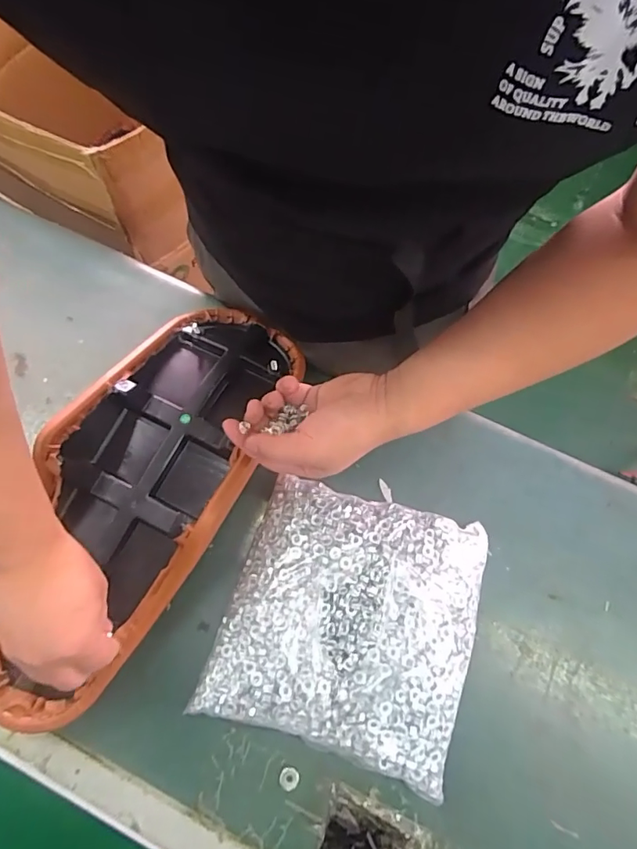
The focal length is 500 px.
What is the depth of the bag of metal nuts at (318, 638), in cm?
49.8
